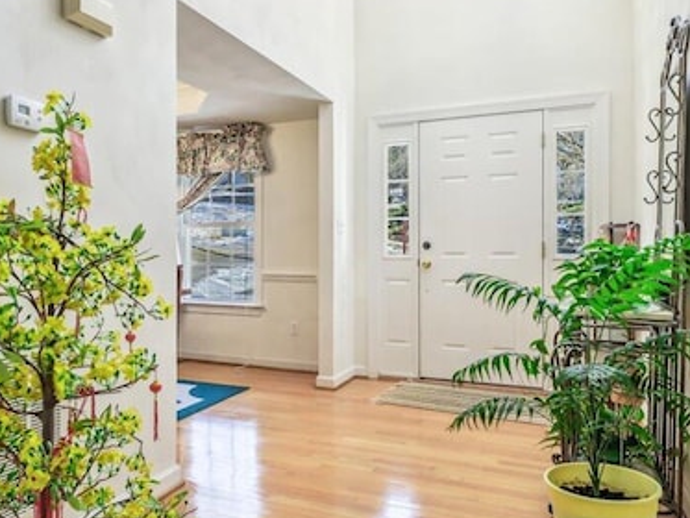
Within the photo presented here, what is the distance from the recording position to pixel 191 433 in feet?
9.93

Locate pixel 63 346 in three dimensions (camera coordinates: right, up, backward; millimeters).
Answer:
(-589, -184, -1129)

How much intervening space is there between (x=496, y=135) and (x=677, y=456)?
8.62ft

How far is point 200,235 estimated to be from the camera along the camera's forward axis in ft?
16.7

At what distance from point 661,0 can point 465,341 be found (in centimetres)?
242

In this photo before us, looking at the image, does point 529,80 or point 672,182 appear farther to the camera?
point 529,80

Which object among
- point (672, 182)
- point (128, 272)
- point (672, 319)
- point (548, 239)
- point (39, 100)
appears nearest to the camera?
point (128, 272)

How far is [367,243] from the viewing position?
14.5ft

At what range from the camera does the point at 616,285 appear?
65.4 inches

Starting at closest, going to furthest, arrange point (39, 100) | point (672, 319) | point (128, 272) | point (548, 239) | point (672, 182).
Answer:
point (128, 272) → point (39, 100) → point (672, 319) → point (672, 182) → point (548, 239)

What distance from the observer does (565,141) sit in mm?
3945

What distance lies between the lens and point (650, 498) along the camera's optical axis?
60.8 inches

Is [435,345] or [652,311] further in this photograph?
[435,345]

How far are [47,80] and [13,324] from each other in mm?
976

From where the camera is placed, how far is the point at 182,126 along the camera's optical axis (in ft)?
15.7

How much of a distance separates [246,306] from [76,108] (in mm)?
3152

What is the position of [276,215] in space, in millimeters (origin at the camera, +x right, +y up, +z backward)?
(-601, 374, -4756)

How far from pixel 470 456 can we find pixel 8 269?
2323 mm

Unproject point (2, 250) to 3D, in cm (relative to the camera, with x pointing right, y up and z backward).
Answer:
(-70, 2, -109)

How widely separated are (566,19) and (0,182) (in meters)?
3.76

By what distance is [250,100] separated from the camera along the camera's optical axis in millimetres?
3969

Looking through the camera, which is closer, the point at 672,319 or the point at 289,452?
the point at 672,319

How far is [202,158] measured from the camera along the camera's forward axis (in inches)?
189
